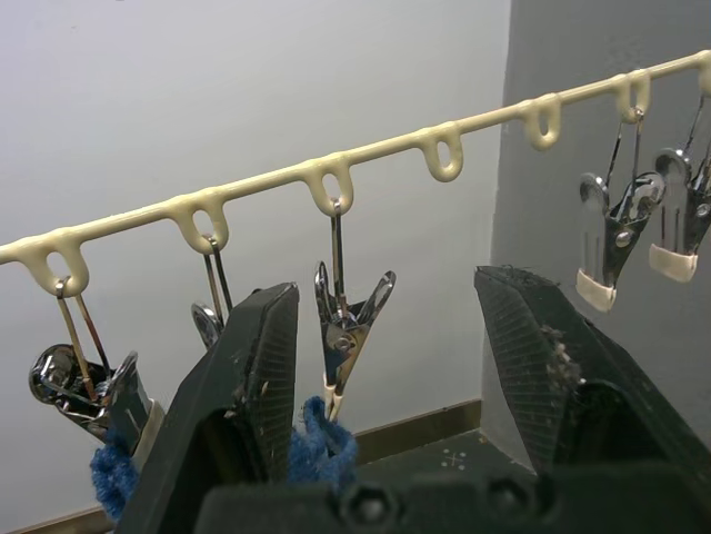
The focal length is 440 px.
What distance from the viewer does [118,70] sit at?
656mm

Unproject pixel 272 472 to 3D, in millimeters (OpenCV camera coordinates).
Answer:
(-15, 35, 73)

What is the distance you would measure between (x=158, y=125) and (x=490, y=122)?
26.69 inches

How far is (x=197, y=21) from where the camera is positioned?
664 mm

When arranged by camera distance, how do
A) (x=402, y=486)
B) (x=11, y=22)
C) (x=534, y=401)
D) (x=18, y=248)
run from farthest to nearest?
(x=11, y=22) → (x=18, y=248) → (x=534, y=401) → (x=402, y=486)

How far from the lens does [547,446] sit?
7.2 centimetres

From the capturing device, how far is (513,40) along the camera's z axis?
0.802m

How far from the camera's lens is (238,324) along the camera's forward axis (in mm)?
80

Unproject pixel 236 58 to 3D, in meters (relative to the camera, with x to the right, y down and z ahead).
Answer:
(-0.200, -0.333, 0.698)

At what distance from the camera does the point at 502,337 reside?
91mm

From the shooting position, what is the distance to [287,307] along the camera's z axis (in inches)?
3.70

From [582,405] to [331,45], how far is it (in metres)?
0.777

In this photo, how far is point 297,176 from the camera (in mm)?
150

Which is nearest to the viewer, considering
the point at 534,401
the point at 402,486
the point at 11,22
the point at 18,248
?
the point at 402,486

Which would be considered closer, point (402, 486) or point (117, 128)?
point (402, 486)

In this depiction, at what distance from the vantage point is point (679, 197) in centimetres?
18.1

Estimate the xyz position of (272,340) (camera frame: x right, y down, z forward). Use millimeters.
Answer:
(-16, 14, 80)

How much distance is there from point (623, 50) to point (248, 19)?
0.558m

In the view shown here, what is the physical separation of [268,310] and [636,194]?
168 mm

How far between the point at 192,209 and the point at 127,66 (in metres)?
0.667

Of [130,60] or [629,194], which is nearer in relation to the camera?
[629,194]

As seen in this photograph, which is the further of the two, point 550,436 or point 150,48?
point 150,48

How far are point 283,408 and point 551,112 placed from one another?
146mm
